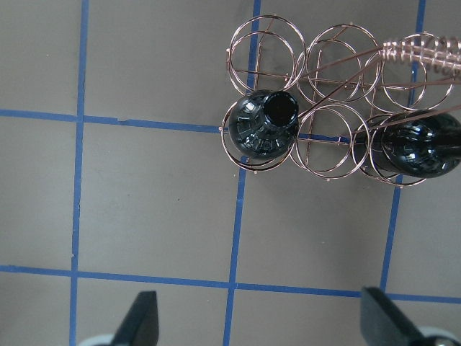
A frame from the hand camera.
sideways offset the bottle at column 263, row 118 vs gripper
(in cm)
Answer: right 1.1 centimetres
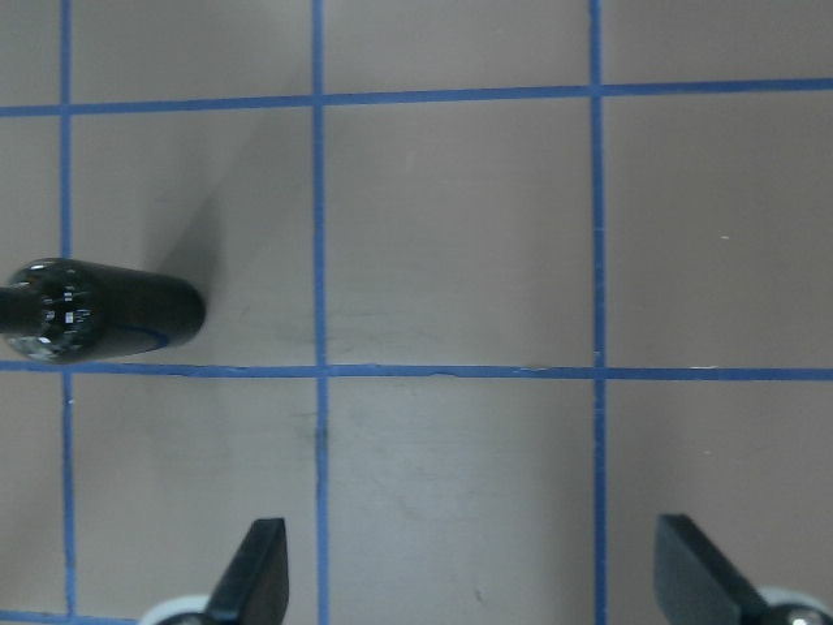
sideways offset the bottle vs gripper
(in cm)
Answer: left 23.4 centimetres
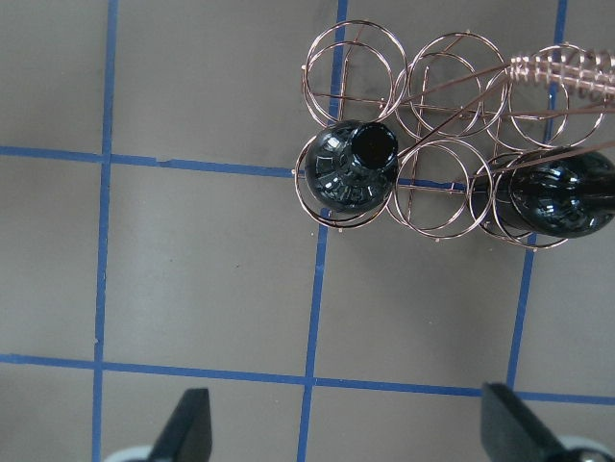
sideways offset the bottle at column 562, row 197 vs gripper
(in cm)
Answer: right 17.6 centimetres
